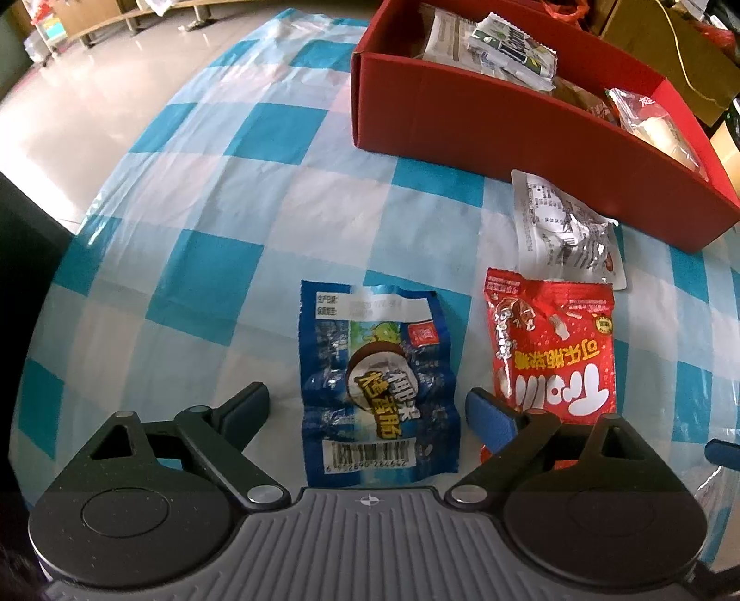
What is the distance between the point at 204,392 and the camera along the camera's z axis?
153 mm

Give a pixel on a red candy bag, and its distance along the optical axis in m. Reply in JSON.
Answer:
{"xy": [555, 352], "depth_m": 0.149}

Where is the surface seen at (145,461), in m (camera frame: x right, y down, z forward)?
(-0.051, 0.034, 0.062)

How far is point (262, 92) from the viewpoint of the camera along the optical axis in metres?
0.215

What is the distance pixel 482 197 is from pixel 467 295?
0.064 m

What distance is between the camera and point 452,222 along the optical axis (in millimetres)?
184

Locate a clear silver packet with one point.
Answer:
[567, 231]

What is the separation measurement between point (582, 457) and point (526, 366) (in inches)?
3.29

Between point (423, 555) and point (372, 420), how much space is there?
0.096 meters

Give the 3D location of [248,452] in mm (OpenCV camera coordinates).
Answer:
(-57, 66, 147)

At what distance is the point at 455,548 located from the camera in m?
0.045

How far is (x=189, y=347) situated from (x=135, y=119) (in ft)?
0.724

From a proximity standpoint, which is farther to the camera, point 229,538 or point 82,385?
point 82,385

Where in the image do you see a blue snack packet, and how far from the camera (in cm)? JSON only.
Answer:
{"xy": [377, 384], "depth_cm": 14.3}

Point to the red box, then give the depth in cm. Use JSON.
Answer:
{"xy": [500, 125], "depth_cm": 15.4}

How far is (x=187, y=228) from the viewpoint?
17.7 centimetres

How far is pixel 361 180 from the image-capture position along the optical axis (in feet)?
0.620

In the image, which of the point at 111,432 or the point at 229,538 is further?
the point at 111,432

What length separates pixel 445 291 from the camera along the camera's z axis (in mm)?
171

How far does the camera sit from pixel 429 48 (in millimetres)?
150

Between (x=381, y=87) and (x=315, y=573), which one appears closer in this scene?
(x=315, y=573)
